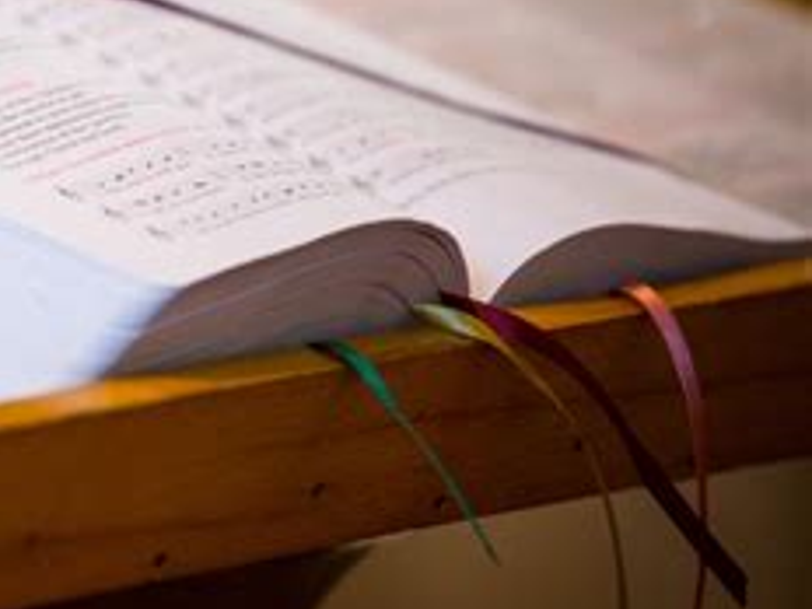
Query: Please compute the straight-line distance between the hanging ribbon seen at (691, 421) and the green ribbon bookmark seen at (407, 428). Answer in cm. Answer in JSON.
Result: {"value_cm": 11.1}
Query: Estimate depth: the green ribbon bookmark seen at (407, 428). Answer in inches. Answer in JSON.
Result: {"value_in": 49.4}
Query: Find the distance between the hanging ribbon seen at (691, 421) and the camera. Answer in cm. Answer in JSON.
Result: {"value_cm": 132.5}
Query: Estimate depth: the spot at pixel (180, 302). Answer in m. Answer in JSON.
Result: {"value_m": 1.204}
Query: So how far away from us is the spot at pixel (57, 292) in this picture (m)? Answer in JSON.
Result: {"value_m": 1.207}
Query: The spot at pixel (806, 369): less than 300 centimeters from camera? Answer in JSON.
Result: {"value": true}
